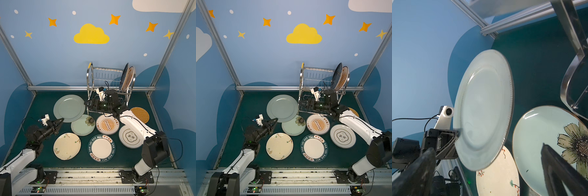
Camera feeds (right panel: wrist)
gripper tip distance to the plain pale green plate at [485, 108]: 122 mm
